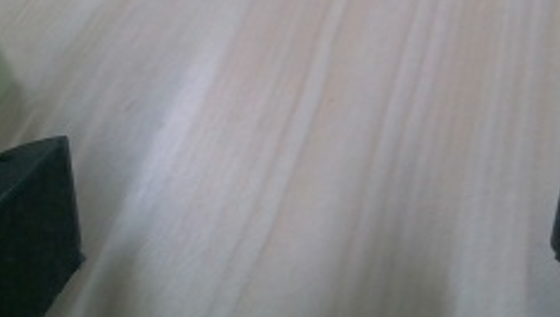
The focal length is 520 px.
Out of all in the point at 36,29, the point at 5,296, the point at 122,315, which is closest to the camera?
the point at 5,296

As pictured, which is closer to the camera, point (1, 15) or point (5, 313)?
point (5, 313)

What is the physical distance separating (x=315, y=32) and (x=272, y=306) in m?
0.076

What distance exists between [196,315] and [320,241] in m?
0.032

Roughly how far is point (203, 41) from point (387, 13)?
0.181ft

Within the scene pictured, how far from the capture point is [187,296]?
0.376 feet

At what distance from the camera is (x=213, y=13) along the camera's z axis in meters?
0.145

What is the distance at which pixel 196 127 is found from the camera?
131 mm

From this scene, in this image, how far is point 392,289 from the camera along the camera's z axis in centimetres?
12.0

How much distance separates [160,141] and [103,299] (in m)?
0.039

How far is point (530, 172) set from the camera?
136mm

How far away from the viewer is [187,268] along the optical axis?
0.384 ft

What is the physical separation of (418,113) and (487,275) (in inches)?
1.72

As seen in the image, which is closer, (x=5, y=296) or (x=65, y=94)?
(x=5, y=296)

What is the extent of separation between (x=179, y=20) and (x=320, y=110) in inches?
1.87

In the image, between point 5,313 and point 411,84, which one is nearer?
point 5,313

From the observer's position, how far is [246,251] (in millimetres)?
120

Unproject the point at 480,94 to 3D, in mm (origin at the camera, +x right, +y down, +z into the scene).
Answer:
(55, -18, 144)

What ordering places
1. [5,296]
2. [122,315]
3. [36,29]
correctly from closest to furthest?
1. [5,296]
2. [122,315]
3. [36,29]

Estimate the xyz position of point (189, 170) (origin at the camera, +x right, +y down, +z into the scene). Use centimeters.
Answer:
(-2.2, 0.3, 12.6)

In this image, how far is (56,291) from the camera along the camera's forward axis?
83mm

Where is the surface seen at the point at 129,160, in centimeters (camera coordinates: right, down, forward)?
(-3.7, 0.1, 12.5)

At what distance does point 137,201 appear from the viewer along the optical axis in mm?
122
